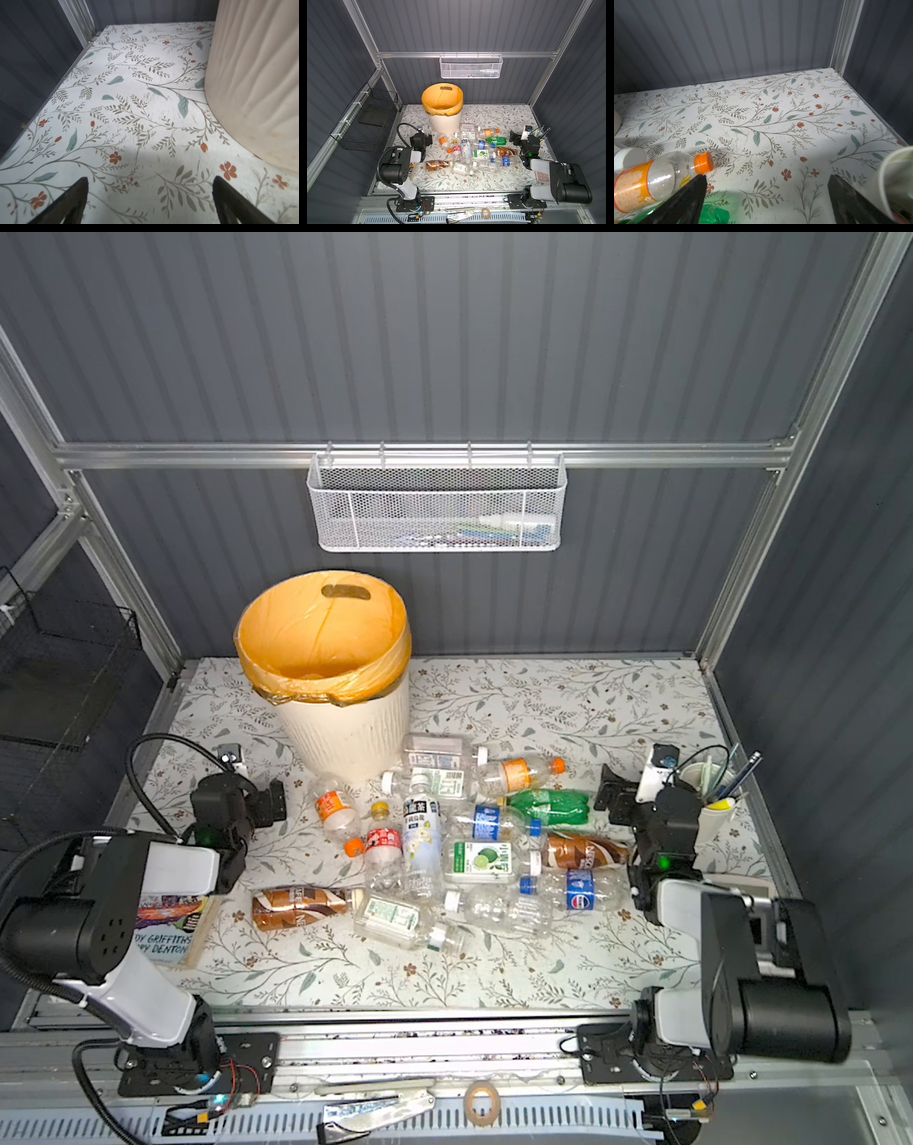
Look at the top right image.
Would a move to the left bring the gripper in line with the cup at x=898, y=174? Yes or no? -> No.
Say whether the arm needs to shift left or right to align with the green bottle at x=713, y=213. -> left
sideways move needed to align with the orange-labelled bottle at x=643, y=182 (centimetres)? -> left 18.0
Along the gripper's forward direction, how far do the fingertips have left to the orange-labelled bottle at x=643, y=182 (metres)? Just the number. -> 0.053
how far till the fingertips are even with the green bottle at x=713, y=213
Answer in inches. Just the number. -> 1.0
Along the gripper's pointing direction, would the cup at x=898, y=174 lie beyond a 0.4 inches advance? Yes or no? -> Yes.
